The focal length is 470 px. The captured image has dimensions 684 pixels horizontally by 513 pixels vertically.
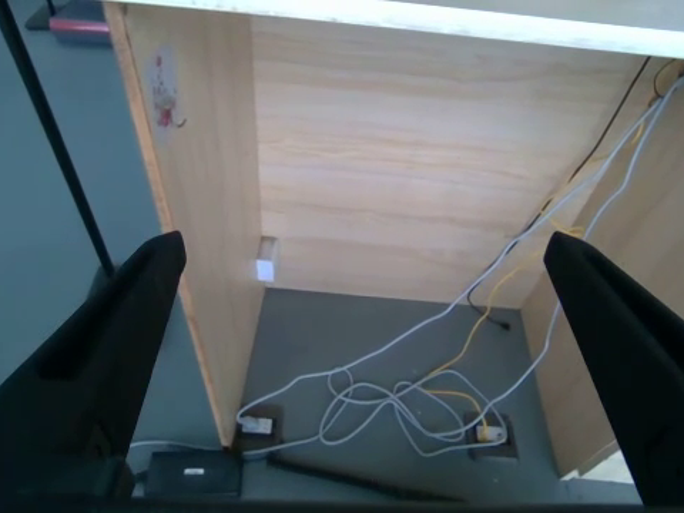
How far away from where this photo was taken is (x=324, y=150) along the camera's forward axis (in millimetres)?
1011

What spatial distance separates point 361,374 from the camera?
120.8 centimetres

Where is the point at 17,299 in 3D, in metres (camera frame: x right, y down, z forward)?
(-0.858, 0.116, 1.252)

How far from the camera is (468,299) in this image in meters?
1.343

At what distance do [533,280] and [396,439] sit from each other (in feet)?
1.817

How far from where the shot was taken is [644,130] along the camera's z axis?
2.984 ft

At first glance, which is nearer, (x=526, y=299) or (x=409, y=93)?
(x=409, y=93)

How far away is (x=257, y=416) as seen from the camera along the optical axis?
1116 mm

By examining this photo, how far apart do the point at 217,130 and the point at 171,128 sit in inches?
7.52

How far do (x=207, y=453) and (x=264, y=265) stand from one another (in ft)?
1.442

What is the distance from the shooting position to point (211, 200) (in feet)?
2.168

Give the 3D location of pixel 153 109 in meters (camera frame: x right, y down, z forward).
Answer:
(-0.162, -0.127, 0.413)

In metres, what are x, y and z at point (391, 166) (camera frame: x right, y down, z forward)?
(0.108, -0.193, 1.032)

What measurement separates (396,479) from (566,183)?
2.467 ft

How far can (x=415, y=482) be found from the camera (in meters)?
1.057

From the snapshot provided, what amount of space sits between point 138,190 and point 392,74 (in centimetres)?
93.2

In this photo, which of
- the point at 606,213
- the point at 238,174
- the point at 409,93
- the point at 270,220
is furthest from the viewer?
the point at 270,220

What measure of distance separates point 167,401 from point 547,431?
0.915 meters

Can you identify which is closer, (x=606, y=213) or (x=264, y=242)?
(x=606, y=213)

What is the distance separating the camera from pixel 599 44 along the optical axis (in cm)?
32.6

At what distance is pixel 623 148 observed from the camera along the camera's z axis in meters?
0.955

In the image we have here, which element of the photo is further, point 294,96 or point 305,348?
point 305,348

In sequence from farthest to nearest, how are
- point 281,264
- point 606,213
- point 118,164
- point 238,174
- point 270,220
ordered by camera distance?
point 118,164 > point 281,264 > point 270,220 > point 606,213 > point 238,174
